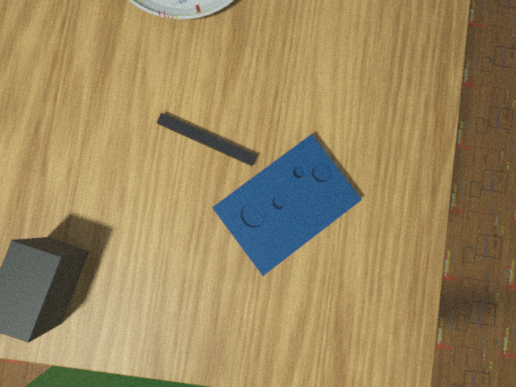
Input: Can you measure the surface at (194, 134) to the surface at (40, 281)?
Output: 25 centimetres.
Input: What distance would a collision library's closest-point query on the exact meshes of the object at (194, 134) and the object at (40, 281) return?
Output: 19 centimetres.
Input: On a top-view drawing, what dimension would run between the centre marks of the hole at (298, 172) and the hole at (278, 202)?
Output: 5 centimetres.
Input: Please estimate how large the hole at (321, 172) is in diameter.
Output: 3 centimetres.
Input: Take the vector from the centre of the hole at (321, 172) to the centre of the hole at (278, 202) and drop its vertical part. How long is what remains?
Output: 7 centimetres.
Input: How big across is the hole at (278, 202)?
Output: 2 centimetres.
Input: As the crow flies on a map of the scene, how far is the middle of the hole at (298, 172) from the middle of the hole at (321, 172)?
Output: 3 centimetres.
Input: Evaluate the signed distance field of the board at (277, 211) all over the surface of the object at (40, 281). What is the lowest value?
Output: 17 centimetres.
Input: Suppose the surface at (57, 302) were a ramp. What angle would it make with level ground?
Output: 90°.
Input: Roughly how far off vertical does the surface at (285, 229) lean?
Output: 90°.
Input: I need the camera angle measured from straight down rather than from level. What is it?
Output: 5°.
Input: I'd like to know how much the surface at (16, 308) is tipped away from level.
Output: 0°.
